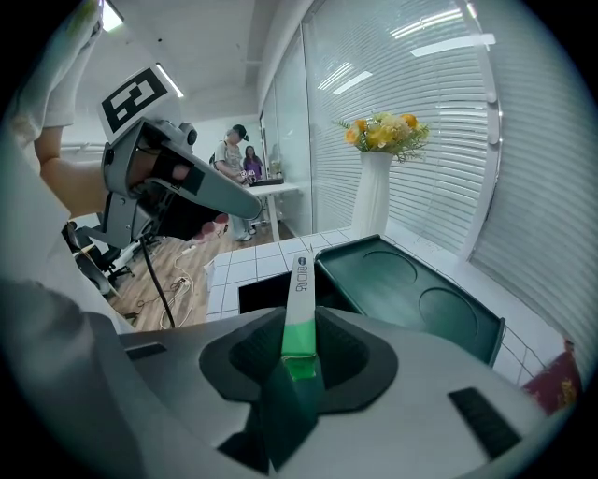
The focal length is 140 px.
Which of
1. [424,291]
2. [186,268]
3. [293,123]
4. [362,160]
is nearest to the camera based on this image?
[424,291]

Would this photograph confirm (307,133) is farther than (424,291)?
Yes

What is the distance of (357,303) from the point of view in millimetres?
143

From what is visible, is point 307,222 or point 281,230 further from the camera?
point 281,230

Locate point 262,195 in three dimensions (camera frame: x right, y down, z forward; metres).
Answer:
(-0.398, -0.438, 1.388)

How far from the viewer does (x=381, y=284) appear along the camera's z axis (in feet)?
0.532

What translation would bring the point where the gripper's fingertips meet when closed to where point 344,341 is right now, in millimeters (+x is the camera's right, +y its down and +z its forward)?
(31, 4, -41)

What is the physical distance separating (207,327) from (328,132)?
104.6cm

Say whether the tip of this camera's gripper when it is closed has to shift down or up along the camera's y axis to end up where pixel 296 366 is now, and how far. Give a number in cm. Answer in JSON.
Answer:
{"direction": "down", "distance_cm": 3.5}

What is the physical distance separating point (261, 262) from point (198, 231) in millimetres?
200

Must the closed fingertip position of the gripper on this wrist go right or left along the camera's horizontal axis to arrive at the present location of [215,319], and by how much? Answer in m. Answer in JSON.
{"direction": "left", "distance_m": 0.133}

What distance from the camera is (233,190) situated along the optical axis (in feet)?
0.367

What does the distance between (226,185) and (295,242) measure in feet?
1.003

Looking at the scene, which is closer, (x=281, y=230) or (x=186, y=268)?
(x=186, y=268)

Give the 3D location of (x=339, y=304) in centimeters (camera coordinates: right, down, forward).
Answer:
(4.9, 8.4, 16.7)

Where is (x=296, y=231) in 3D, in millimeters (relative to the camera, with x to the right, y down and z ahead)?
(-59, -100, 1971)

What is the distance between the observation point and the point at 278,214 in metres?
2.718

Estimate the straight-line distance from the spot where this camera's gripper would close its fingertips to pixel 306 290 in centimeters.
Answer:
1.7

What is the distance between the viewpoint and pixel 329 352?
0.252 ft

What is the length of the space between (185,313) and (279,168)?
211.0 centimetres

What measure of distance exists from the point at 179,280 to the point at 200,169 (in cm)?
178.3

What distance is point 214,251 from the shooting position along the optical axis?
1.837 m

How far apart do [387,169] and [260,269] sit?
0.361 m

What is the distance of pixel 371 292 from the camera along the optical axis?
6.06 inches

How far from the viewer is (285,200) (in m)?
2.179

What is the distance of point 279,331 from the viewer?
0.088 m

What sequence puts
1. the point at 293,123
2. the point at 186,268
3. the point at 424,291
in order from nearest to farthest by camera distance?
the point at 424,291 → the point at 293,123 → the point at 186,268
